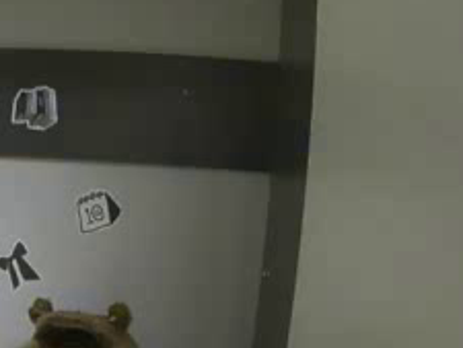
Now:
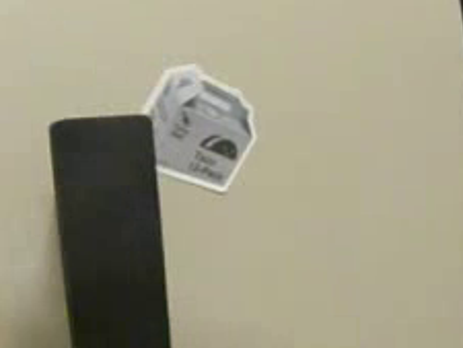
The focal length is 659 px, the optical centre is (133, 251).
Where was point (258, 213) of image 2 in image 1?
moved
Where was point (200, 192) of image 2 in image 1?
moved
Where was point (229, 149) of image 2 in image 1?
moved
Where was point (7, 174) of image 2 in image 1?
moved
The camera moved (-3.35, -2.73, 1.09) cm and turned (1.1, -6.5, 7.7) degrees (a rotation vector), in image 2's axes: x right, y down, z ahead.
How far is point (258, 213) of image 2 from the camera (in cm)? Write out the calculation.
In image 1: it moved, so can't triangulate
Depth ≈ 27.6 cm
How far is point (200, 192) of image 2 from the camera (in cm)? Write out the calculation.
In image 1: it moved, so can't triangulate
Depth ≈ 26.6 cm
